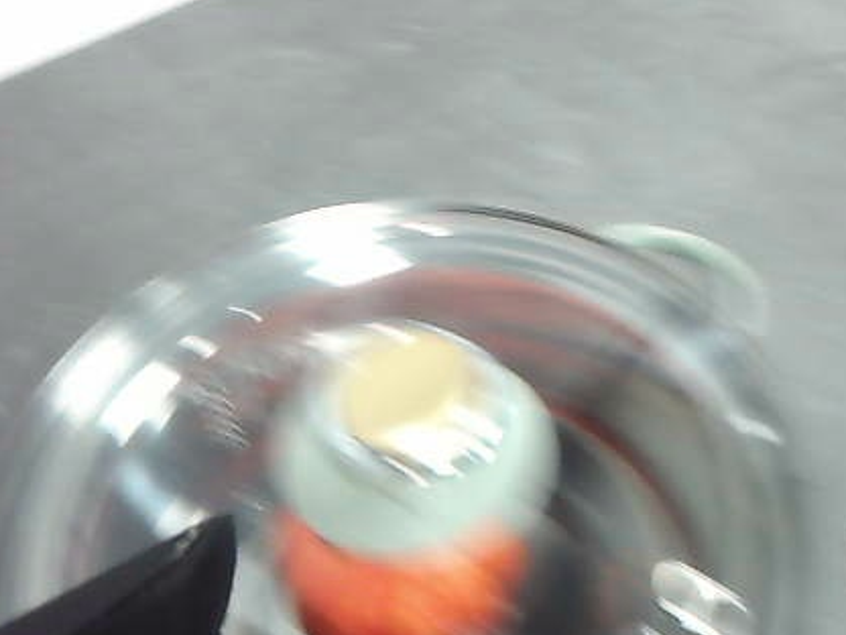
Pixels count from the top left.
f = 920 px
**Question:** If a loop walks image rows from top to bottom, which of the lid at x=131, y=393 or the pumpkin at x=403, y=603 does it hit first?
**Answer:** the lid

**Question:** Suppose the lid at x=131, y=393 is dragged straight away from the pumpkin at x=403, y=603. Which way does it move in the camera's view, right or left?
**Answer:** left

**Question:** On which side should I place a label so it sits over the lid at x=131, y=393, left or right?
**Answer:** left

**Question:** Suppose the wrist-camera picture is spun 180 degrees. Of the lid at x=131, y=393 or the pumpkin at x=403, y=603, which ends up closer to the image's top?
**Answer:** the pumpkin

